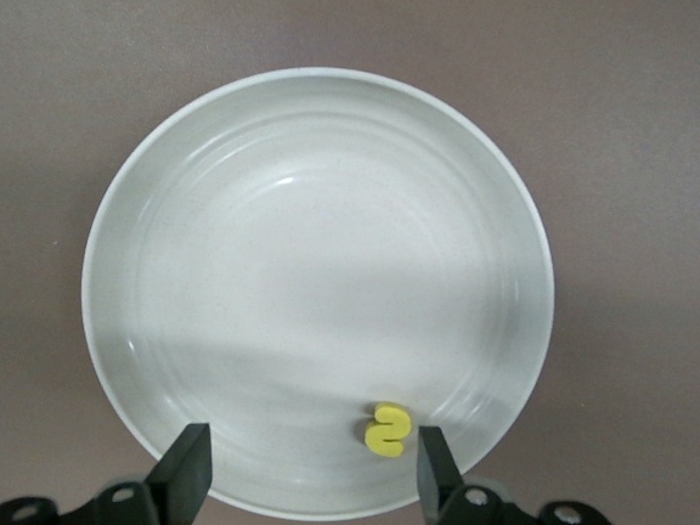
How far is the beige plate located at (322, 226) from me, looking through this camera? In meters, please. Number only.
0.21

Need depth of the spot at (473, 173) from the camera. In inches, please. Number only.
8

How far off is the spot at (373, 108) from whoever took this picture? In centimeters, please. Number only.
19

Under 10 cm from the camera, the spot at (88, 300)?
no

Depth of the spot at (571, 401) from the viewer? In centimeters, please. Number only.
23

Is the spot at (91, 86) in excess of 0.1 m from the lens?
yes

